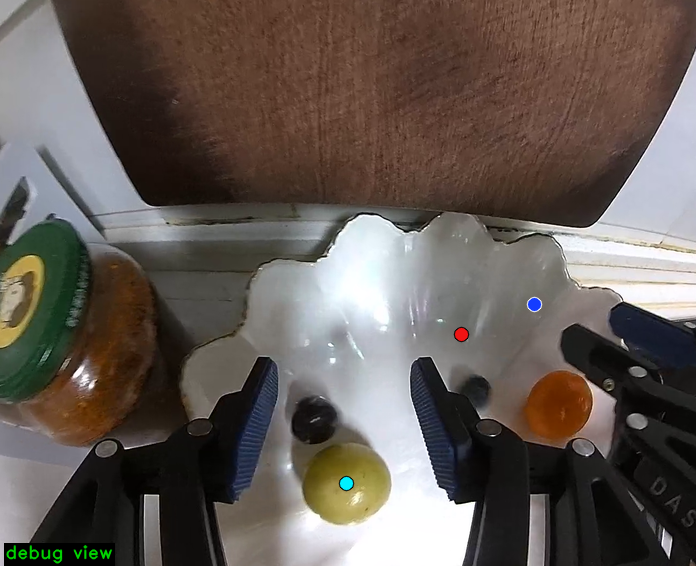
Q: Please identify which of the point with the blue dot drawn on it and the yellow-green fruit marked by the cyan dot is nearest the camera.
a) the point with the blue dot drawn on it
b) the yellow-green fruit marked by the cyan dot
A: b
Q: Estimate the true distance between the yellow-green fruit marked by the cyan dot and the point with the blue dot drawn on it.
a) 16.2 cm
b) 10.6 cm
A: a
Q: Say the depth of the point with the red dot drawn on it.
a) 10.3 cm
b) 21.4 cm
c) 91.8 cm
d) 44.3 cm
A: b
